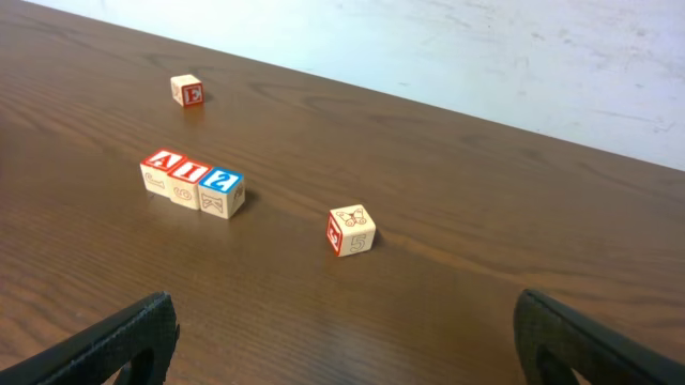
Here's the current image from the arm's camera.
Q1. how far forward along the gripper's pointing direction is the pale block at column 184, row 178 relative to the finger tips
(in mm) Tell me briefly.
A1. 201 mm.

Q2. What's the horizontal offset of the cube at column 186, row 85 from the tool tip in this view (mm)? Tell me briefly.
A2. Probably 198 mm to the left.

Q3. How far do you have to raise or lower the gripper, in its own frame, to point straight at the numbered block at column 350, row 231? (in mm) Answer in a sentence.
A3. Move the gripper 73 mm down.

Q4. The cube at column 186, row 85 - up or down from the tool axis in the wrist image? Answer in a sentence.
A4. Head up to aim at the cube at column 186, row 85.

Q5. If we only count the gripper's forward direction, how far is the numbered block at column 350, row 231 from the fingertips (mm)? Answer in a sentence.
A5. The numbered block at column 350, row 231 is 167 mm ahead.

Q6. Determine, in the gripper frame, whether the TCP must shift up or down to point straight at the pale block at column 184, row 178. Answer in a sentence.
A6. It's down in the gripper's frame.

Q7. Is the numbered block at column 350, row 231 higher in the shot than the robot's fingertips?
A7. Yes.

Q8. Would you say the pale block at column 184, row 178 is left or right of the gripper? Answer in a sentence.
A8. I'd say left.

